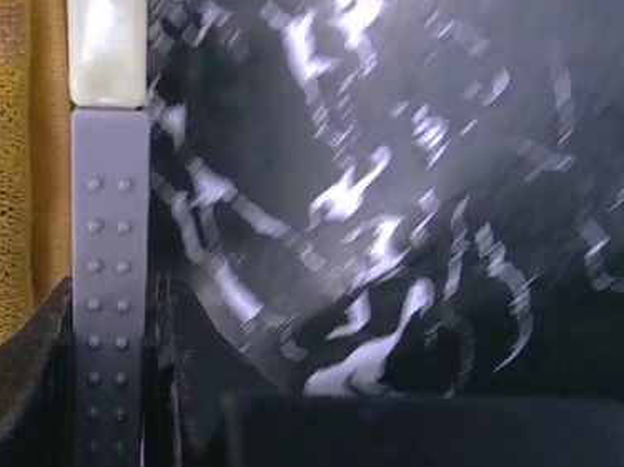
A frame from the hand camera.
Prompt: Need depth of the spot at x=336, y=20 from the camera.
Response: 17.7 cm

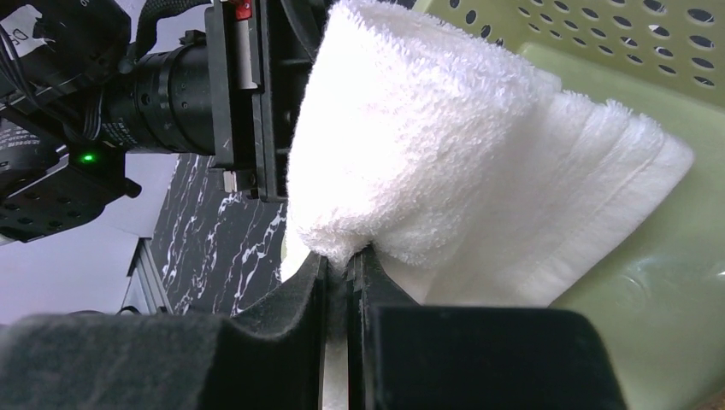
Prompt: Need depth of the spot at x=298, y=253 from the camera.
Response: 13.8 cm

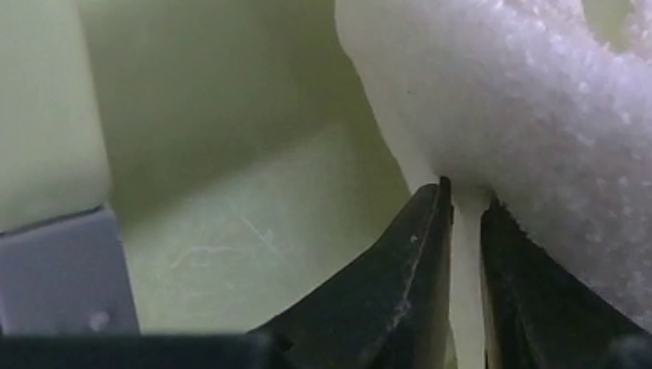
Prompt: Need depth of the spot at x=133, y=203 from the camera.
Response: 16.3 cm

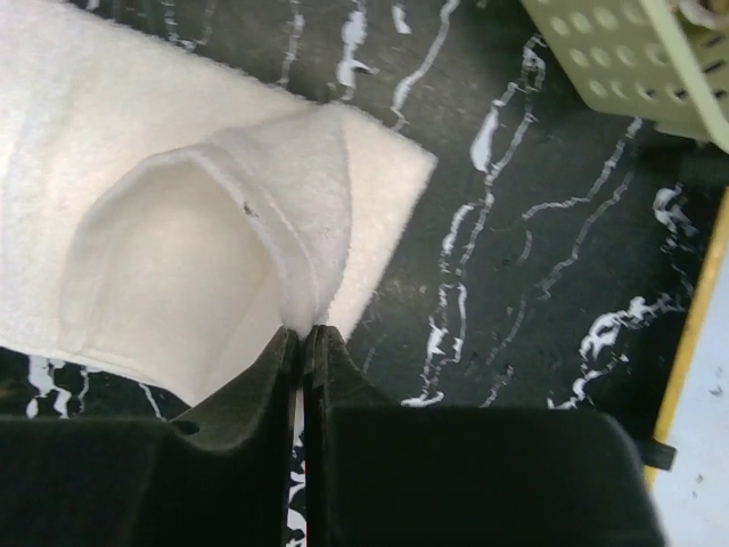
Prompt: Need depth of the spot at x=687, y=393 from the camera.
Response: 25.8 cm

